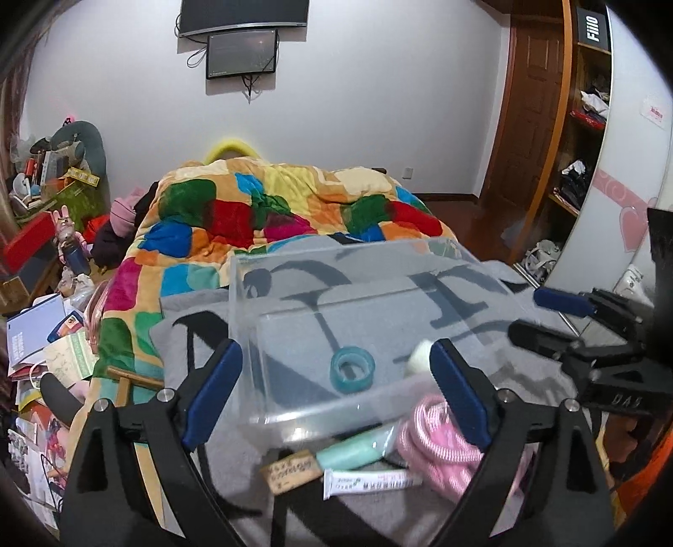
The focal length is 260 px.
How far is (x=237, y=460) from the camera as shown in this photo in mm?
146

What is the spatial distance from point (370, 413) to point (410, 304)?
169 mm

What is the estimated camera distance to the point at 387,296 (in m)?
0.31

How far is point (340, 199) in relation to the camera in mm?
787

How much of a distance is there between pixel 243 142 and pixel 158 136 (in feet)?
1.83

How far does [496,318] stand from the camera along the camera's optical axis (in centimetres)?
23.4

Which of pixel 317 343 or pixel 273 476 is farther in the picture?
pixel 317 343

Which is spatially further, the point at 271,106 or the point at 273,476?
the point at 271,106

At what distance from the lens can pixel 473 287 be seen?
0.27 metres

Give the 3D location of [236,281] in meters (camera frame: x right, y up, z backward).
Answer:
(-0.084, -0.007, -0.204)

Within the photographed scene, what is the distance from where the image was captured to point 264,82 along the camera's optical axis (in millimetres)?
1167

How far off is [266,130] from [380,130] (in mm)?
785

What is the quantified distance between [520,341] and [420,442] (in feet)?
0.30

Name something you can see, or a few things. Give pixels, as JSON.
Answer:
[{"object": "black box", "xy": [592, 24]}]

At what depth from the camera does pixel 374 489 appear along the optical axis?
0.13m

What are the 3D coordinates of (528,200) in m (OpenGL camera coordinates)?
(1.582, 0.590, -1.651)

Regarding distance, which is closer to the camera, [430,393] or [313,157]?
[430,393]

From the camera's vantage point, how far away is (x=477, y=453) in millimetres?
128
